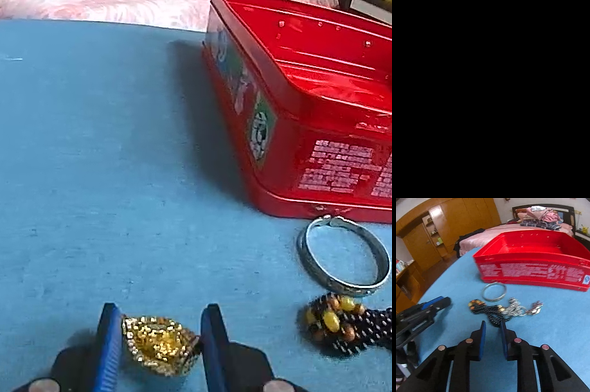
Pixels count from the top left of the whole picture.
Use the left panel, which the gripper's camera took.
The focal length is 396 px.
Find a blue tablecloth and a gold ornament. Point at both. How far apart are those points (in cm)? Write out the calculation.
Blue tablecloth: pixel (5, 199), depth ≈ 18.2 cm
Gold ornament: pixel (159, 345), depth ≈ 12.1 cm
Gap in the image plane ≈ 9.0 cm
Depth gap = 18.2 - 12.1 = 6.1 cm
Distance = √(gap in the image plane² + depth gap²) = √(9.0² + 6.1²) = 10.9 cm
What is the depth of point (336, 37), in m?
0.336
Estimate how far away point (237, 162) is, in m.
0.223
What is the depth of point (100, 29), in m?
0.378
